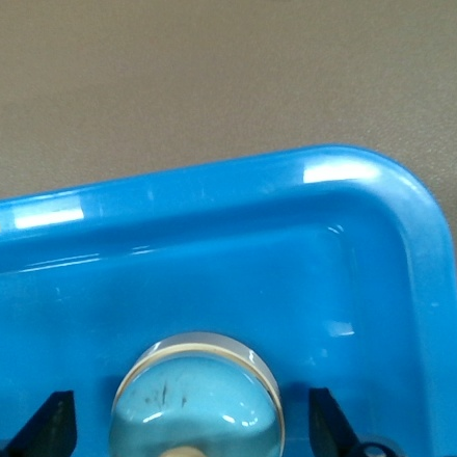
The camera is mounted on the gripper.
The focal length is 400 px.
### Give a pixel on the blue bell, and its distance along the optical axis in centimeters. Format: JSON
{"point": [198, 422], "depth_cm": 12.2}

